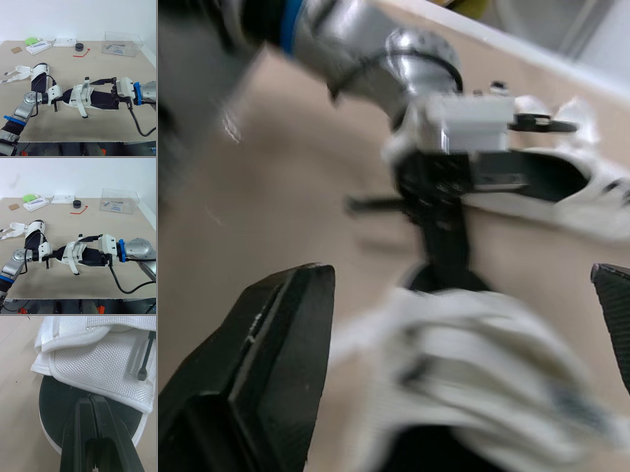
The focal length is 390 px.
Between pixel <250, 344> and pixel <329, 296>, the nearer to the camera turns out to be pixel <250, 344>.
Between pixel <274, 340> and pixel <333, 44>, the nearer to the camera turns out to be pixel <274, 340>.
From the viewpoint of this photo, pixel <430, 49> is 282 mm away.
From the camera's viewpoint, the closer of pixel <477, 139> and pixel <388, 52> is pixel <477, 139>.
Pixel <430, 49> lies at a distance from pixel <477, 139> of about 97 mm.
